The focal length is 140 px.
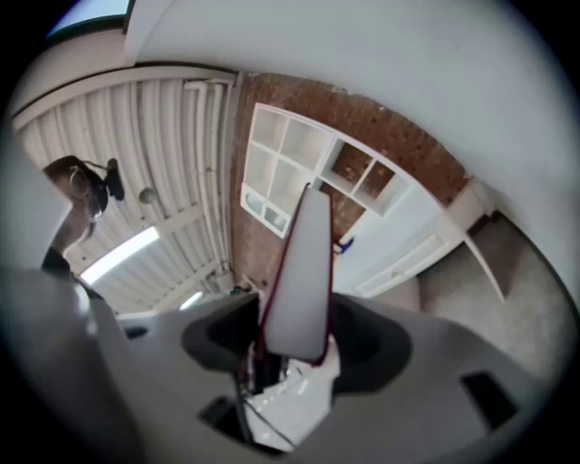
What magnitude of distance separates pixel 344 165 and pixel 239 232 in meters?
2.161

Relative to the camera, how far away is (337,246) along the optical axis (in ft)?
3.947

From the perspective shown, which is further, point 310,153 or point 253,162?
point 253,162

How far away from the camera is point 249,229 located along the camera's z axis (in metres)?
2.217

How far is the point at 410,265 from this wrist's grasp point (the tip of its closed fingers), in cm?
53.8

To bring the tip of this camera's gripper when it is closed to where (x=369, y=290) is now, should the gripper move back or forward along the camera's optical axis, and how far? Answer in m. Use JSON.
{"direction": "forward", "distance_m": 0.477}

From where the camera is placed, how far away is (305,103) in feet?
2.640

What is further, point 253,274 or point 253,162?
point 253,274

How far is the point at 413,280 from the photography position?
0.951 metres

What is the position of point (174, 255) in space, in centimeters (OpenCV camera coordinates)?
(-229.9, 50.8, 215.1)

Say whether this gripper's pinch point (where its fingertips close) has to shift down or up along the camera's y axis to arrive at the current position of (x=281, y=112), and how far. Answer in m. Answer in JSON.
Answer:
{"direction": "up", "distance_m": 0.757}

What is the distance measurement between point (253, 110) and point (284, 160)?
738mm

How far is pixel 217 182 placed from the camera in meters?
1.655

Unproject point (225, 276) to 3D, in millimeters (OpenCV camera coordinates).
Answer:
(-2108, 1502, 3904)

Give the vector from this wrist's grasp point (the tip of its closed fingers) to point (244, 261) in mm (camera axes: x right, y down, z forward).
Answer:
(-1155, 730, 3037)

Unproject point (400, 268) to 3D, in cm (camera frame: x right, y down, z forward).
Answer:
(41.2, 15.2, 43.2)

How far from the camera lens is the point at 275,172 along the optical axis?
3.113 feet

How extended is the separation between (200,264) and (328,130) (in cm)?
380.9

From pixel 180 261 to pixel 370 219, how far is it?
3.381 metres

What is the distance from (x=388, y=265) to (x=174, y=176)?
2264 millimetres

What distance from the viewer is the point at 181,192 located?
1.587 m

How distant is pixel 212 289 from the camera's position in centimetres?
432.7

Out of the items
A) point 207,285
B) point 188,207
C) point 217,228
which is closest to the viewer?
point 188,207

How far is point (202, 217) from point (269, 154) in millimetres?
1877

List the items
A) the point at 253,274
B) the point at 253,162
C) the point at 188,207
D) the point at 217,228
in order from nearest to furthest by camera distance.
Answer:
the point at 253,162 → the point at 188,207 → the point at 217,228 → the point at 253,274

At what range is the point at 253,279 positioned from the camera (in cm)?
351.6

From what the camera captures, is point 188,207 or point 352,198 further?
point 188,207
